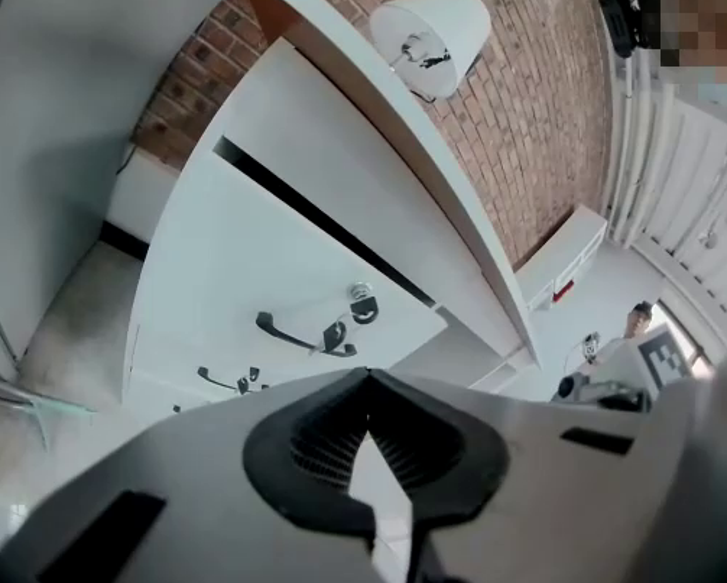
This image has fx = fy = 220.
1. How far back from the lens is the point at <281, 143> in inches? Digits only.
4.9
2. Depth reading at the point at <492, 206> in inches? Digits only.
39.8
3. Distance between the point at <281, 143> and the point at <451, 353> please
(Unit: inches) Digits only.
31.9
